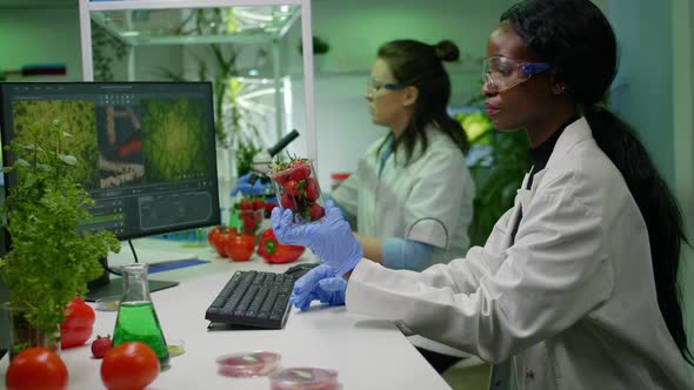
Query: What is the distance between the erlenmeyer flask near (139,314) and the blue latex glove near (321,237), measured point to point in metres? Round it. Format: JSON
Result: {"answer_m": 0.5}
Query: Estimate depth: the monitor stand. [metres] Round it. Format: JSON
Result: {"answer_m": 2.4}
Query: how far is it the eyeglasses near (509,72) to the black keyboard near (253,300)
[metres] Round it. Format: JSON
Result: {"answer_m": 0.6}
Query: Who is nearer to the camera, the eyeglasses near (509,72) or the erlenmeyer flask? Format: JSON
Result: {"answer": "erlenmeyer flask"}
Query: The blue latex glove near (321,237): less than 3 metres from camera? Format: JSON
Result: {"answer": true}
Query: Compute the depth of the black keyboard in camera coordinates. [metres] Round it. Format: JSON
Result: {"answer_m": 2.0}
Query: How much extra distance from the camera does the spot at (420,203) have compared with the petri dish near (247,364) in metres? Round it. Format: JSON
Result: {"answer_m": 1.3}
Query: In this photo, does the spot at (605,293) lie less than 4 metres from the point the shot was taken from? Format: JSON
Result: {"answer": true}
